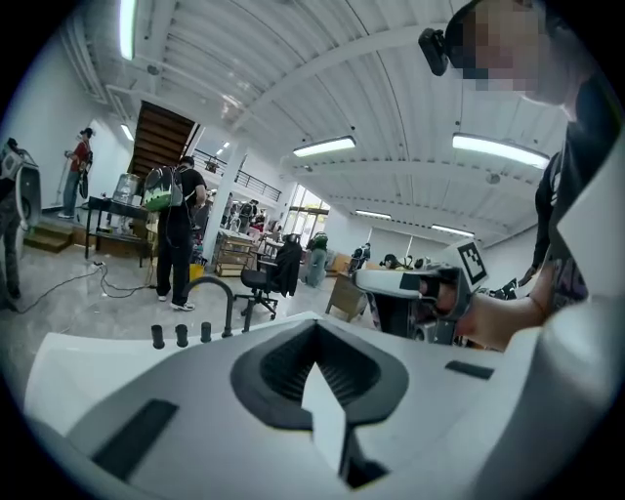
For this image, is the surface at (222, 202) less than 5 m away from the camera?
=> Yes.
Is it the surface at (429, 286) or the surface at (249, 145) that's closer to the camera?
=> surface at (429, 286)
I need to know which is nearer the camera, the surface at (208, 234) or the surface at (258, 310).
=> surface at (258, 310)
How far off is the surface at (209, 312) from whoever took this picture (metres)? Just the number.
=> 1.66
